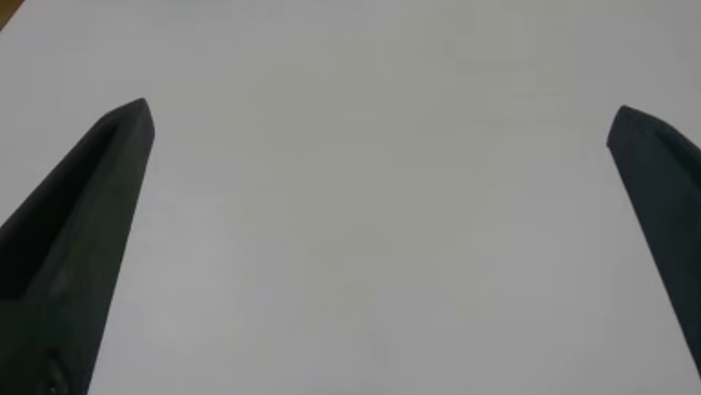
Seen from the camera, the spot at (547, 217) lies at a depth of 293 mm.
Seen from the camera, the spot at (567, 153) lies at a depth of 322 mm.
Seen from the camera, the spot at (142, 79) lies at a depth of 363 mm.
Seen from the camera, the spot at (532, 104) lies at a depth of 349 mm.
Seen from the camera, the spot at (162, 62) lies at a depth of 375 mm.
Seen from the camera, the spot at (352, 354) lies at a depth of 245 mm.
